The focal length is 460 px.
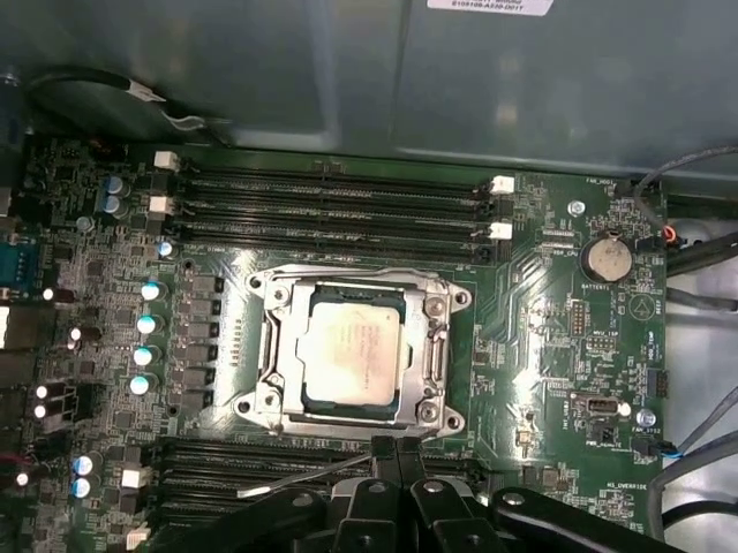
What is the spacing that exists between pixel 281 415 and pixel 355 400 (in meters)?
0.034

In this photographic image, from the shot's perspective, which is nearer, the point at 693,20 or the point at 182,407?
the point at 693,20

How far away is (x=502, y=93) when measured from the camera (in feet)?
0.505

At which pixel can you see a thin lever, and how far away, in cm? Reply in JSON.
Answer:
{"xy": [306, 476], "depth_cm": 19.5}

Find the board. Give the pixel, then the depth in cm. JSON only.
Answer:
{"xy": [552, 347], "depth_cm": 20.8}

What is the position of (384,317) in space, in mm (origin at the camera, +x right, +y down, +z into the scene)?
(8, 16, 200)

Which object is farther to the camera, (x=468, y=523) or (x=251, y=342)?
(x=251, y=342)

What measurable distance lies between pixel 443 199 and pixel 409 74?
76 millimetres

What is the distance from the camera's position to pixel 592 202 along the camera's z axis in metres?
0.214

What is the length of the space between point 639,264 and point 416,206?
108 mm

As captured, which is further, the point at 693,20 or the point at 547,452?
the point at 547,452

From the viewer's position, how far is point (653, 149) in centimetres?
18.7

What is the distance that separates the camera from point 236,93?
17.5cm

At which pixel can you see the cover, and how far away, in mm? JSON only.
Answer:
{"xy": [435, 347], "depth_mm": 201}

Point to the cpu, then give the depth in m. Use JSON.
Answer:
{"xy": [356, 349], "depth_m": 0.199}

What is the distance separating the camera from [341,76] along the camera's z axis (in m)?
0.151

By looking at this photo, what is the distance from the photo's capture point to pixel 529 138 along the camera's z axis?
0.186 meters

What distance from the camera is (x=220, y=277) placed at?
8.22 inches

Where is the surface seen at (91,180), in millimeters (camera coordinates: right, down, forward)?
(-129, -48, 213)

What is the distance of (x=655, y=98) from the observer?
0.487 ft

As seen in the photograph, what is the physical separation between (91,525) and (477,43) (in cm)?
24.2
